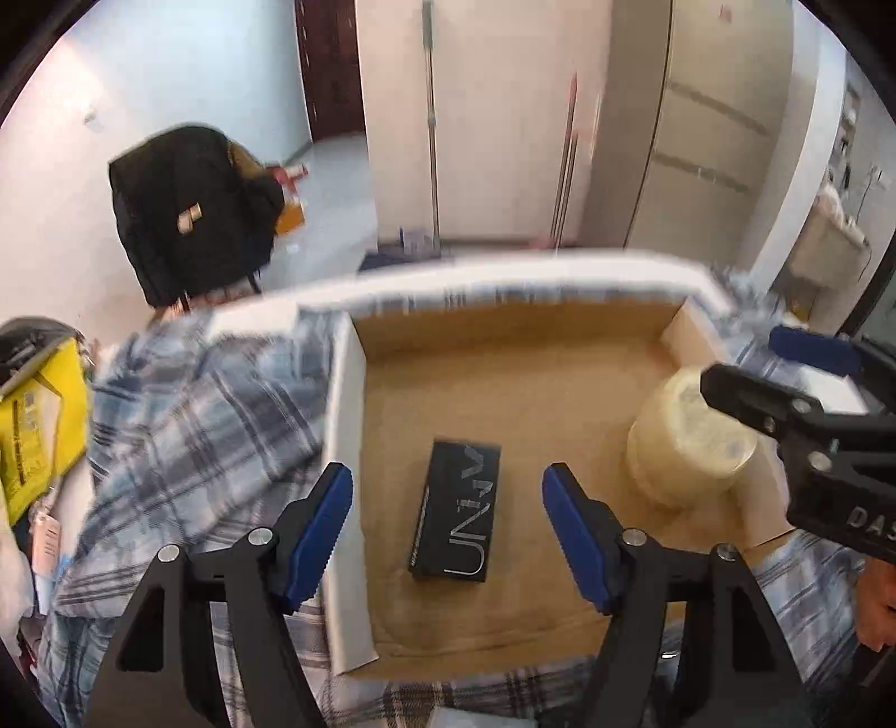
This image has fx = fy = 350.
Q1. If we cropped this photo down to only its right half, would the part of the blue plaid shirt at pixel (185, 426) still be in it?
A1. No

Q2. Splitting the photo down the middle, which half would be wrong to throw away if the part of the blue plaid shirt at pixel (185, 426) is needed, left or right?
A2. Left

